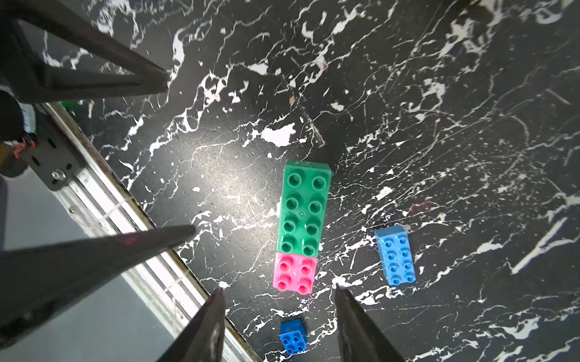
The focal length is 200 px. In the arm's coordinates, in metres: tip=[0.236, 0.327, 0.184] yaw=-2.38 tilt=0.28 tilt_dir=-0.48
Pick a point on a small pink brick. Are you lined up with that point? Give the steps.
Small pink brick: at (294, 268)
Spot straight below the gripper: (290, 242)
Error right in the image ≈ 0.003 m
Error up in the image ≈ -0.021 m
Image right, in the arm's axes = (cos(yaw), sin(yaw)) = (cos(-2.38), sin(-2.38)) = (-0.724, -0.690)
Image up, in the arm's axes = (-sin(yaw), cos(yaw)) = (0.690, -0.724)
Move = error right × image right + error up × image up = 0.003 × (-0.724, -0.690) + (-0.021) × (0.690, -0.724) = (-0.017, 0.013) m
Target = tip + move = (0.236, 0.327) + (-0.017, 0.013) = (0.219, 0.340) m
Distance to move = √((-0.017)² + 0.013²) = 0.021 m
Lined up (within 0.02 m)? 0.021 ≥ 0.02, so no
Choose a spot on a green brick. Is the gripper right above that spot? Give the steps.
Green brick: at (307, 176)
Spot straight below the gripper: (290, 242)
Error right in the image ≈ 0.010 m
Error up in the image ≈ 0.047 m
Image right, in the arm's axes = (cos(yaw), sin(yaw)) = (cos(-2.38), sin(-2.38)) = (-0.724, -0.690)
Image up, in the arm's axes = (-sin(yaw), cos(yaw)) = (0.690, -0.724)
Move = error right × image right + error up × image up = 0.010 × (-0.724, -0.690) + 0.047 × (0.690, -0.724) = (0.025, -0.041) m
Target = tip + move = (0.236, 0.327) + (0.025, -0.041) = (0.261, 0.286) m
Distance to move = √(0.025² + (-0.041)²) = 0.048 m
Lined up (within 0.02 m)? 0.048 ≥ 0.02, so no
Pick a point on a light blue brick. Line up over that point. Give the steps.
Light blue brick: at (391, 236)
Spot straight below the gripper: (290, 242)
Error right in the image ≈ 0.116 m
Error up in the image ≈ -0.036 m (measured in the arm's xy plane; from this camera angle, the point appears above the landing spot)
Image right, in the arm's axes = (cos(yaw), sin(yaw)) = (cos(-2.38), sin(-2.38)) = (-0.724, -0.690)
Image up, in the arm's axes = (-sin(yaw), cos(yaw)) = (0.690, -0.724)
Move = error right × image right + error up × image up = 0.116 × (-0.724, -0.690) + (-0.036) × (0.690, -0.724) = (-0.109, -0.054) m
Target = tip + move = (0.236, 0.327) + (-0.109, -0.054) = (0.127, 0.273) m
Distance to move = √((-0.109)² + (-0.054)²) = 0.122 m
Lined up before moving (within 0.02 m)? 0.122 ≥ 0.02, so no
